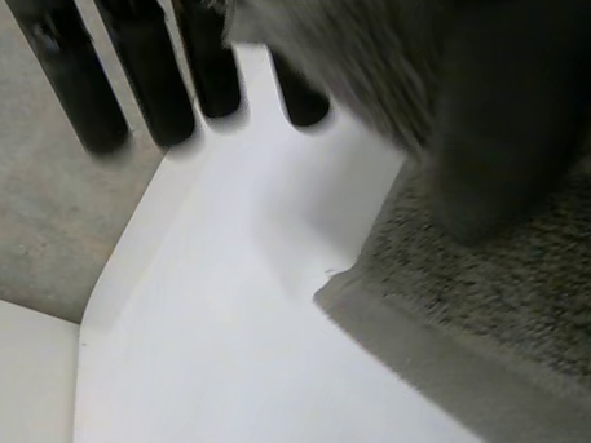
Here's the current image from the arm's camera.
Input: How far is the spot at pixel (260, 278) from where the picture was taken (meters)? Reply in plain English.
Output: From the viewpoint of this photo, the spot at pixel (260, 278) is 0.245 m away.
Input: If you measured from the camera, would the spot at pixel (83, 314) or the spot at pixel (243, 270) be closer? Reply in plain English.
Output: Checking the spot at pixel (83, 314) against the spot at pixel (243, 270), the one with less depth is the spot at pixel (243, 270).
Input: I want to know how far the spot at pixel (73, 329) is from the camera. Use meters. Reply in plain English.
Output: The camera sees the spot at pixel (73, 329) at a depth of 0.534 m.
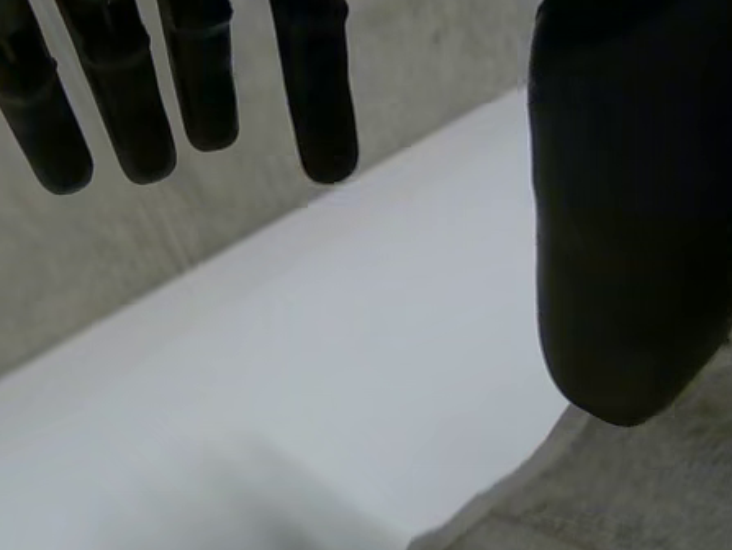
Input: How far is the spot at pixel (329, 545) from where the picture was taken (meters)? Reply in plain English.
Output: From the viewpoint of this photo, the spot at pixel (329, 545) is 0.270 m away.
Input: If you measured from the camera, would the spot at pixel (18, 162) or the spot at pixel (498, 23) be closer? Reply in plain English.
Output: Checking the spot at pixel (18, 162) against the spot at pixel (498, 23), the one with less depth is the spot at pixel (18, 162).
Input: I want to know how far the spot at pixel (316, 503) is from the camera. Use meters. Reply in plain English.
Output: The camera sees the spot at pixel (316, 503) at a depth of 0.293 m.
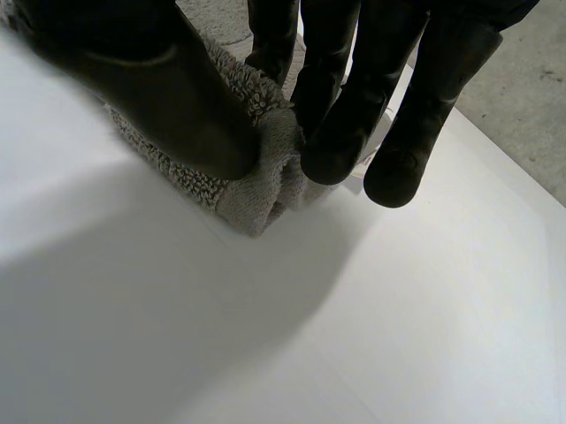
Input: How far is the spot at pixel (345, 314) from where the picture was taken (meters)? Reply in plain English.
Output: From the viewpoint of this photo, the spot at pixel (345, 314) is 0.150 m away.
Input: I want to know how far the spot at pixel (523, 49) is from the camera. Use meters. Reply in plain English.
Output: The camera sees the spot at pixel (523, 49) at a depth of 0.481 m.
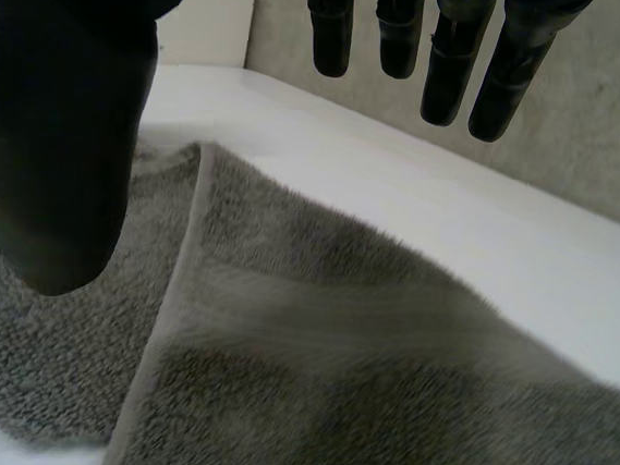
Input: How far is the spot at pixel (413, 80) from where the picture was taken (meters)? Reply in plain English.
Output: From the viewpoint of this photo, the spot at pixel (413, 80) is 0.714 m away.
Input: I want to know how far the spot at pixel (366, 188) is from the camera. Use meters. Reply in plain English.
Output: The camera sees the spot at pixel (366, 188) at a depth of 0.493 m.
